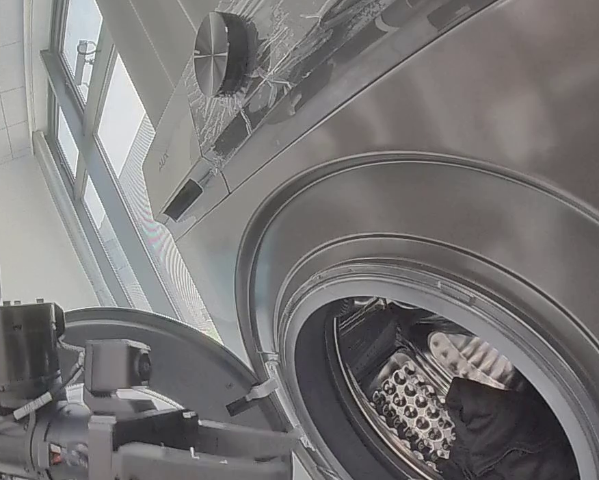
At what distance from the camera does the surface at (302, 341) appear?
338 mm
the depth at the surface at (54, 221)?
3226 mm
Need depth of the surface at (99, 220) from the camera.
3153 mm
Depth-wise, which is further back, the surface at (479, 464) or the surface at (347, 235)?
the surface at (479, 464)
